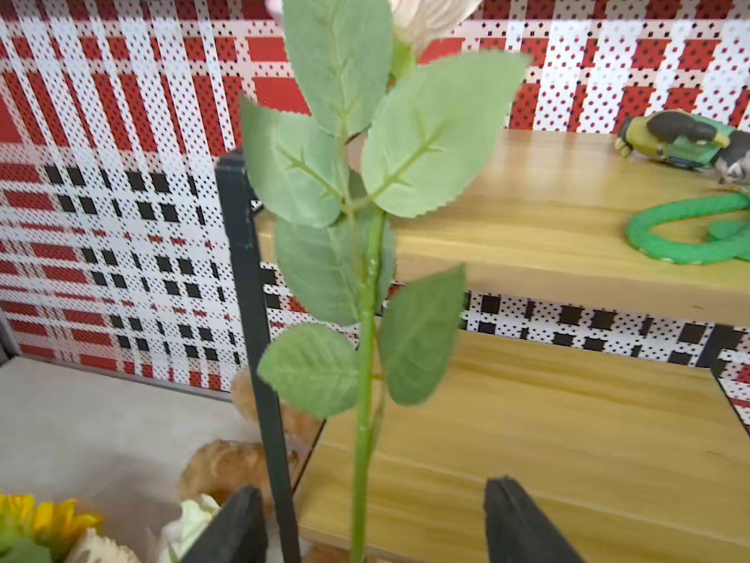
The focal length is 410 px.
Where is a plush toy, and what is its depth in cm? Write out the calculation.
Pixel: (686, 141)
Edge pixels: (697, 171), (711, 119)
Apparent size = √((711 − 697)² + (171 − 119)²) = 54 px
Actual size ≈ 2.4 cm
Distance = focal length × actual size ÷ apparent size = 410 × 2.4 ÷ 54 = 18.2 cm
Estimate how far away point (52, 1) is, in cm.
37.4
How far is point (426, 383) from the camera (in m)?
0.130
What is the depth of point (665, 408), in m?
0.304
